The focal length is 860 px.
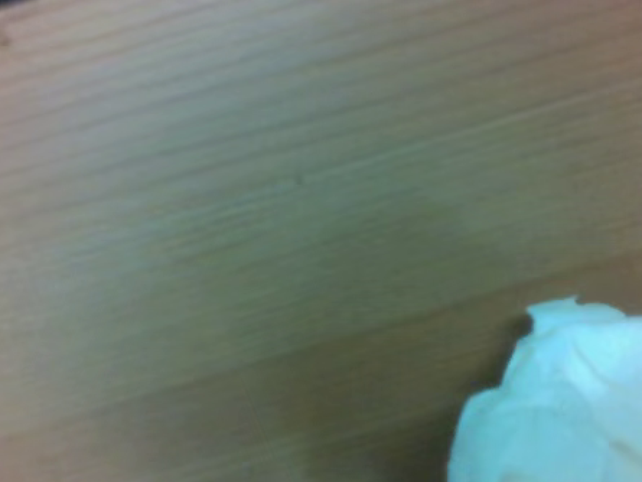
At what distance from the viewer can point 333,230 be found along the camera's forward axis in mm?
122

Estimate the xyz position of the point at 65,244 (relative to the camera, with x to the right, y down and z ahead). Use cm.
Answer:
(-3.6, 0.1, 12.2)

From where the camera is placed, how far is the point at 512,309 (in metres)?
0.124

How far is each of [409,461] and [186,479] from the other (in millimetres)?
33

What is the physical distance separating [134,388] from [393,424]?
3.8 cm

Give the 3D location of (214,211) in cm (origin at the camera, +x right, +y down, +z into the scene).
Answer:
(-1.5, -0.4, 12.2)

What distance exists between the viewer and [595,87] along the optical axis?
0.393 feet

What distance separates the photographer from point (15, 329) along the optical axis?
0.405 feet

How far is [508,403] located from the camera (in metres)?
0.112

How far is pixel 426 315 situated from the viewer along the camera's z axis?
0.124 m

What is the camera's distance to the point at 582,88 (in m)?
0.120

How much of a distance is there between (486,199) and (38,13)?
6.6 cm

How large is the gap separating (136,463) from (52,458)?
12 millimetres

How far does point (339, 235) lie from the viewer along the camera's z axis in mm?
122

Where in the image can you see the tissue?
[619, 456]
